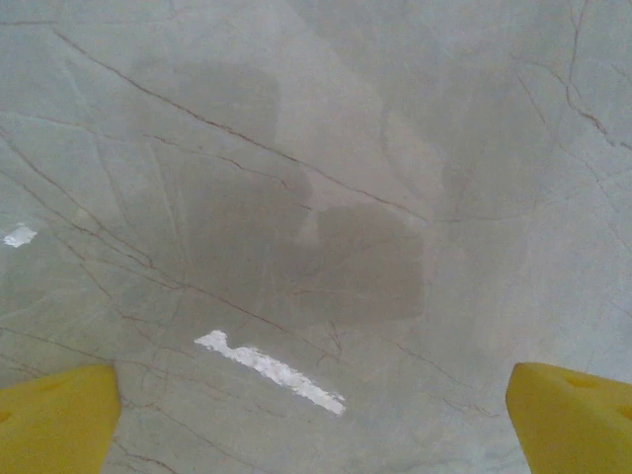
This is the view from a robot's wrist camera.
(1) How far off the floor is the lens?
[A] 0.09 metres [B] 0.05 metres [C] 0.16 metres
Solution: [A] 0.09 metres
